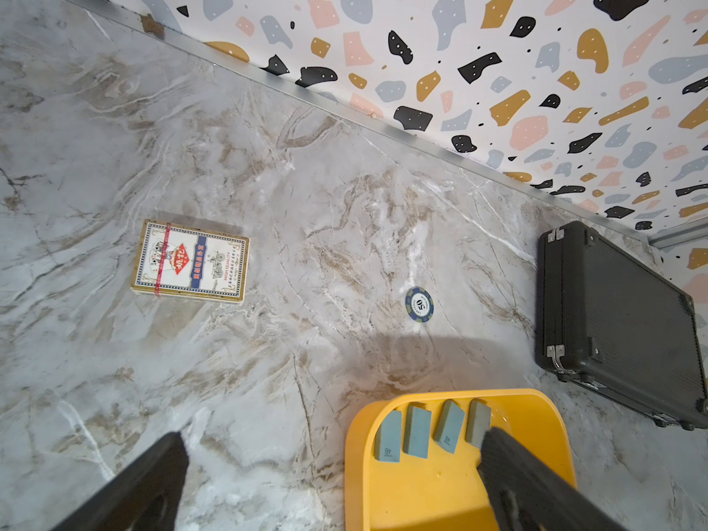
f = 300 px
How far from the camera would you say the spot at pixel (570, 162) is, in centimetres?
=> Roughly 52.0 centimetres
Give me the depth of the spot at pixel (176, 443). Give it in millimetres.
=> Roughly 84 millimetres
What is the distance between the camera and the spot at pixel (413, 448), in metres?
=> Roughly 0.299 metres
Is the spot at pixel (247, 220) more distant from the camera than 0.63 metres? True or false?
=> False
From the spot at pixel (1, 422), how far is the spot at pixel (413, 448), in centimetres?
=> Roughly 33.2 centimetres
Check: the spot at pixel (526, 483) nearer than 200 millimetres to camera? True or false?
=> True
